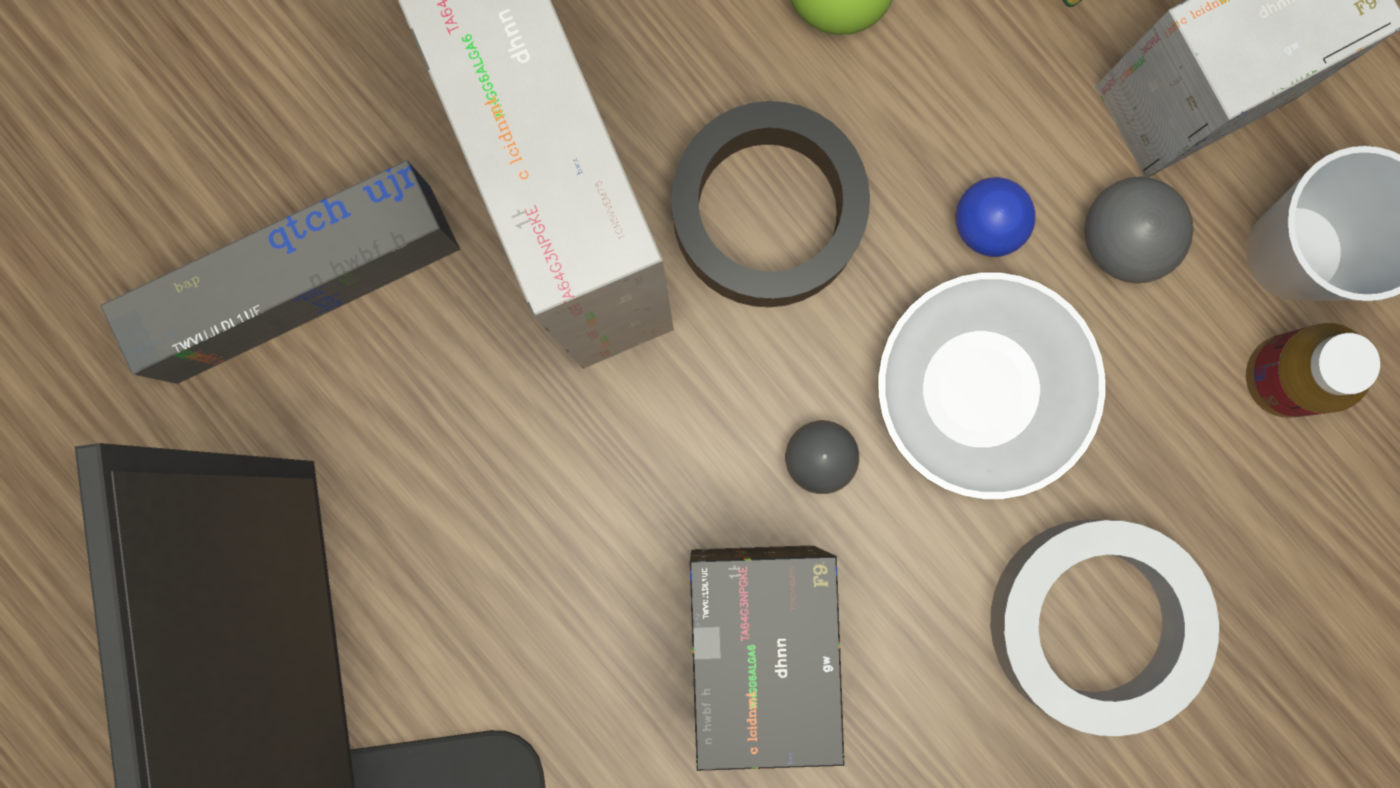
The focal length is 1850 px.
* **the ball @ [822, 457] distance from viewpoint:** 97.0 centimeters
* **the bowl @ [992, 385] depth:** 100.8 centimeters
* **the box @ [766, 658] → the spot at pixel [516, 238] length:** 23.9 centimeters
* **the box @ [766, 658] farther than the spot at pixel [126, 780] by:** 25.8 centimeters
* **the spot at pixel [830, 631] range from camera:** 83.4 centimeters
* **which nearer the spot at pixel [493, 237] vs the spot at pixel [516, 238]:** the spot at pixel [516, 238]
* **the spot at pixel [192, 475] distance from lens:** 68.2 centimeters
